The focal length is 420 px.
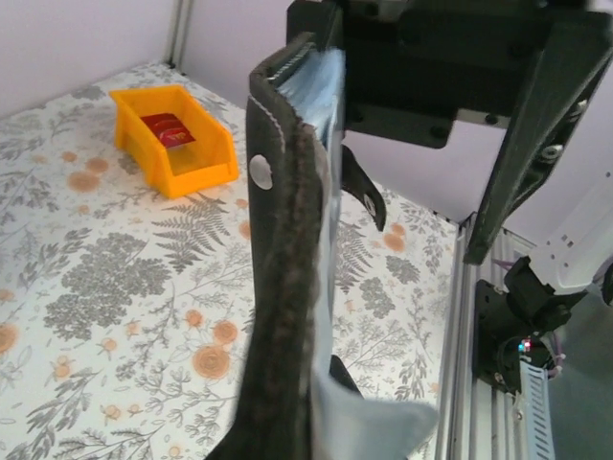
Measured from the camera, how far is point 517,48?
148 millimetres

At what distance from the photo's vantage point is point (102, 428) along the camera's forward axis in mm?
364

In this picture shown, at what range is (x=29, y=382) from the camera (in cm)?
36.7

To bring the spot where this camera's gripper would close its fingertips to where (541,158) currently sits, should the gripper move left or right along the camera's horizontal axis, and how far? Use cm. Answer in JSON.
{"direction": "right", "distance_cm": 7.9}

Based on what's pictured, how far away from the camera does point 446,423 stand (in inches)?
19.78

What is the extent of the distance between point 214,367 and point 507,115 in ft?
1.244

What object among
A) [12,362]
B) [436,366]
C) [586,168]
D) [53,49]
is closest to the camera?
[12,362]

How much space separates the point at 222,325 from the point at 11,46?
46.2cm

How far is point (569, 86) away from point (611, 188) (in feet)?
1.313

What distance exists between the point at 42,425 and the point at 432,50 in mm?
410

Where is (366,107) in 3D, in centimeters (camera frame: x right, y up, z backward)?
(2.7, 5.6, -18.9)

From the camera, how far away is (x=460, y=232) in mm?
850

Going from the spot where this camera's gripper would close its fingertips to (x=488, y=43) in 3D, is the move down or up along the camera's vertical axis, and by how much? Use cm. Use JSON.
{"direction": "up", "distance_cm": 10.2}

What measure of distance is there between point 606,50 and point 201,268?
0.471 meters

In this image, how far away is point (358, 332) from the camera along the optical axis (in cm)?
54.9

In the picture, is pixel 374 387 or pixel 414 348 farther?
pixel 414 348

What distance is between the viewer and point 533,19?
0.140 meters

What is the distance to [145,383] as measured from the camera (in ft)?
1.329

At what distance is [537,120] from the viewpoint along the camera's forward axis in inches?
5.03

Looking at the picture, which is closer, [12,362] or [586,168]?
[12,362]

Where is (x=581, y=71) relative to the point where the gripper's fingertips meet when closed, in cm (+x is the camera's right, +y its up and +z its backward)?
(8.4, 8.2, -3.1)

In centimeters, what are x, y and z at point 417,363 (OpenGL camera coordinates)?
(14.6, -17.7, -55.0)

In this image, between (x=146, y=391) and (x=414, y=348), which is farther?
(x=414, y=348)

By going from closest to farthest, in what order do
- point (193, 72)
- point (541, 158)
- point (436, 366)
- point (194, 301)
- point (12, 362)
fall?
point (541, 158), point (12, 362), point (194, 301), point (436, 366), point (193, 72)

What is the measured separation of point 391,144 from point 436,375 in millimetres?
480

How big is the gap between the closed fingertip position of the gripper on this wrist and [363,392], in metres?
0.429

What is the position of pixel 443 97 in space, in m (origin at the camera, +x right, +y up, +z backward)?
(0.058, 0.056, -0.176)
